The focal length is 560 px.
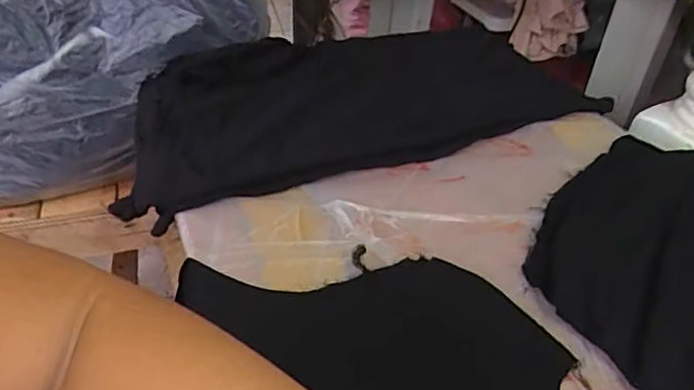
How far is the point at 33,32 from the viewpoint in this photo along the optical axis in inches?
25.82

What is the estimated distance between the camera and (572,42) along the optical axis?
1316 mm

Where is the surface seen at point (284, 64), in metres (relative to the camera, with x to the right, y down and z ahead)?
(-0.077, -0.161, 0.685)

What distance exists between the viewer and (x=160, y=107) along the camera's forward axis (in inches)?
23.72

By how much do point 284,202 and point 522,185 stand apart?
227 mm

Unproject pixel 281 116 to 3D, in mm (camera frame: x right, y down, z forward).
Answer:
(-71, -85, 596)

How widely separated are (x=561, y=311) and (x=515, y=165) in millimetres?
182

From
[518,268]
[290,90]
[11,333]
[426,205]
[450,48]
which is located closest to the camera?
[11,333]

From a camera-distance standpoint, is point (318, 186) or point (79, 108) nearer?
point (318, 186)

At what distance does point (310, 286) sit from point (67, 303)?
22.2 cm

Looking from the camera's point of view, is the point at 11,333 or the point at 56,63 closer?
the point at 11,333

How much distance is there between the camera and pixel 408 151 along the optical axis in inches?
22.29

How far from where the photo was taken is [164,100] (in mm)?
616

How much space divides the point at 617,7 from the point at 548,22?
0.728ft

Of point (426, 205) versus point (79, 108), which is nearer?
point (426, 205)

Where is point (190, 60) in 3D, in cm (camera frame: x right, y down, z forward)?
(-19.4, -16.7, 68.7)

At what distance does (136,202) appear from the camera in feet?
1.65

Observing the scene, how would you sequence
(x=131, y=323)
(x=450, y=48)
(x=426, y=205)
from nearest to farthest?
1. (x=131, y=323)
2. (x=426, y=205)
3. (x=450, y=48)

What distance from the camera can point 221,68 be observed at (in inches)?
26.60

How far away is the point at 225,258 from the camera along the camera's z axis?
44.2 cm

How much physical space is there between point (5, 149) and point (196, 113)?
282 mm

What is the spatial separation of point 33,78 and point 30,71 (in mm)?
10

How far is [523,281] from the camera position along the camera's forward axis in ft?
1.49
